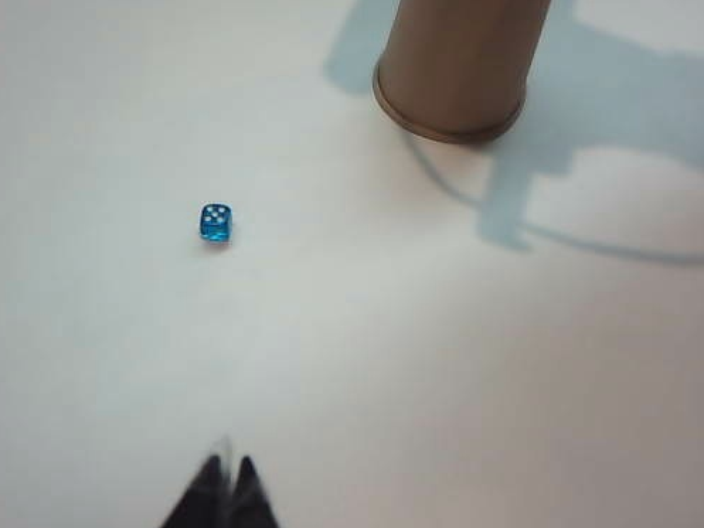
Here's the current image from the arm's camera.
**Question:** Does the dice at x=216, y=215 appear on the left or right relative to the tool tip?
A: left
B: right
**Answer:** A

**Question:** Going 11 centimeters along the direction the fingers point: short of the dice at x=216, y=215 still?
A: No
B: Yes
**Answer:** B

